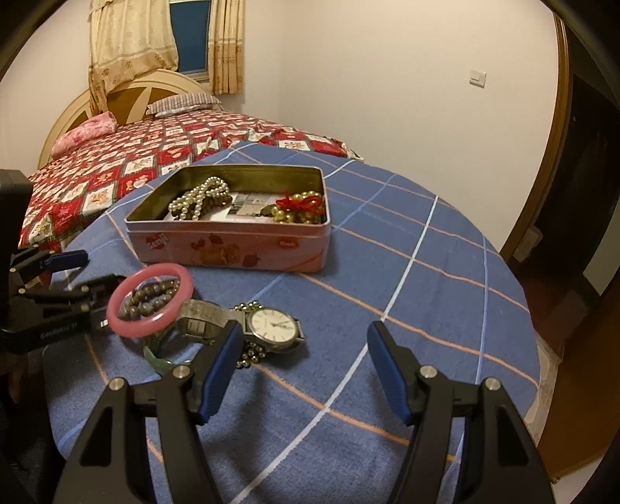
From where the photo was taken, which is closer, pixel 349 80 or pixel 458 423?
pixel 458 423

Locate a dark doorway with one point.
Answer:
(581, 193)

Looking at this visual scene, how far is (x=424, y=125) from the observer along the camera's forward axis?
1.069 metres

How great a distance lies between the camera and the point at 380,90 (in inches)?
46.63

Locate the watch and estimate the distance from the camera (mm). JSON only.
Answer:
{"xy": [275, 323], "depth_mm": 145}

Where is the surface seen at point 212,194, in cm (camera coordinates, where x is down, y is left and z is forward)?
(-8.7, 11.2, 26.9)

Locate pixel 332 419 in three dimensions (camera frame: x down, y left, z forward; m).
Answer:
(0.091, -0.018, 0.117)

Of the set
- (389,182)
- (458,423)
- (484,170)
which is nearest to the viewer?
(458,423)

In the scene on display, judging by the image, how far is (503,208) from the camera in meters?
0.868

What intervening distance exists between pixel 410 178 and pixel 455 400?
1522 mm

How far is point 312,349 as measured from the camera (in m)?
0.157

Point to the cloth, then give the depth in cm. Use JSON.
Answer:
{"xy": [426, 291], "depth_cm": 20.2}

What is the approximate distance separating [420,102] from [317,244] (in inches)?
55.23

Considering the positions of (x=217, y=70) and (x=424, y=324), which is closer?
(x=424, y=324)

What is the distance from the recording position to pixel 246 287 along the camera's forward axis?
196 mm

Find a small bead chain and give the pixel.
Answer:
(248, 353)

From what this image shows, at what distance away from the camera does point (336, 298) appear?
0.194 meters

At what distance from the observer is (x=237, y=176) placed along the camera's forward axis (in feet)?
0.998

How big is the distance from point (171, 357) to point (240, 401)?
0.194 ft

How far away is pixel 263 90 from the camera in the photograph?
79.22 inches

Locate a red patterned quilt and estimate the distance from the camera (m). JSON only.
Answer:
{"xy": [154, 154], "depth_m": 0.466}

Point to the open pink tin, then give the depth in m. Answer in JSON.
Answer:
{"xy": [229, 248], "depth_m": 0.197}

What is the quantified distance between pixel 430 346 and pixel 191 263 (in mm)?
219
